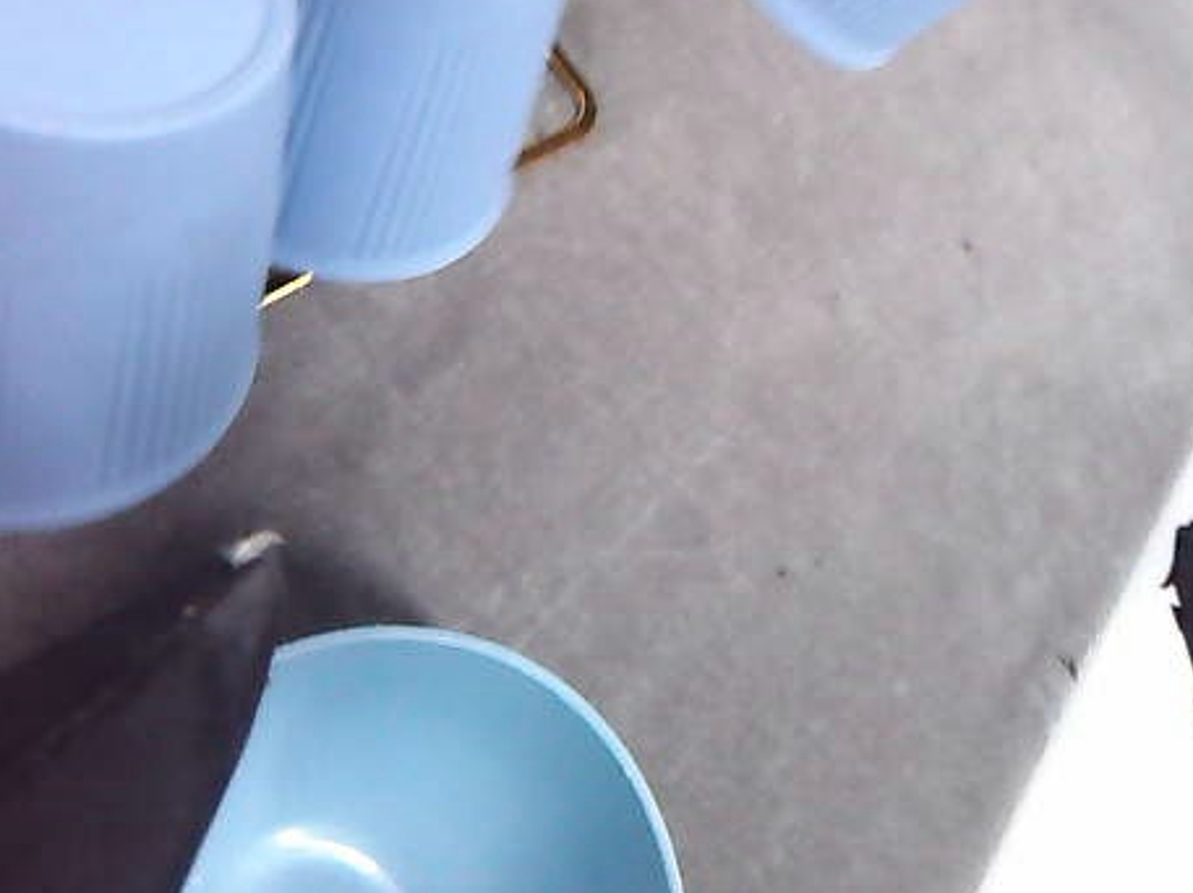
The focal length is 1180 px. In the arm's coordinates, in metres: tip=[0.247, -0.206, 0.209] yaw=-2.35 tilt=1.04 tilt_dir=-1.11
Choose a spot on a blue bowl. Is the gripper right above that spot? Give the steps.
Blue bowl: at (416, 768)
Where the gripper would land: (333, 844)
Offset right in the image ≈ 0.012 m
Offset up in the image ≈ 0.013 m
Image right, in the arm's axes = (cos(yaw), sin(yaw)) = (cos(-2.35), sin(-2.35)) = (-0.703, -0.711)
Image up, in the arm's axes = (-sin(yaw), cos(yaw)) = (0.711, -0.703)
Move = offset right · image right + offset up · image up = 0.012 · (-0.703, -0.711) + 0.013 · (0.711, -0.703) = (0.001, -0.018) m
Goal = tip + move = (0.247, -0.206) + (0.001, -0.018) = (0.248, -0.224) m
Length of the move = √(0.001² + (-0.018)²) = 0.018 m
Lined up (within 0.02 m)? 0.018 < 0.02, so yes
